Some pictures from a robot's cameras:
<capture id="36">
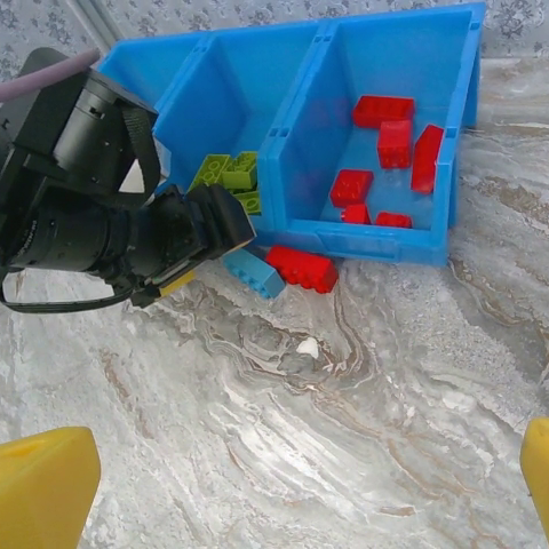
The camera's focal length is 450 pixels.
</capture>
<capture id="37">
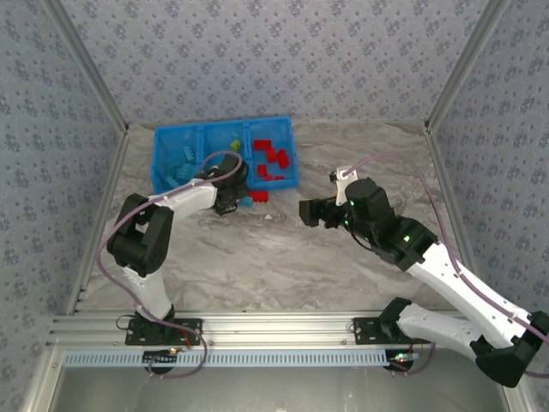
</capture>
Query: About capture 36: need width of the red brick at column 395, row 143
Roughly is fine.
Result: 3 cm wide.
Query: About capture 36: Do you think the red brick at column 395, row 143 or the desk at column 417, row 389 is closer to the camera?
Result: The desk is closest.
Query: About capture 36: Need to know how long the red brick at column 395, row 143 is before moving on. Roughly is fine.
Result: Best guess, 5 cm.
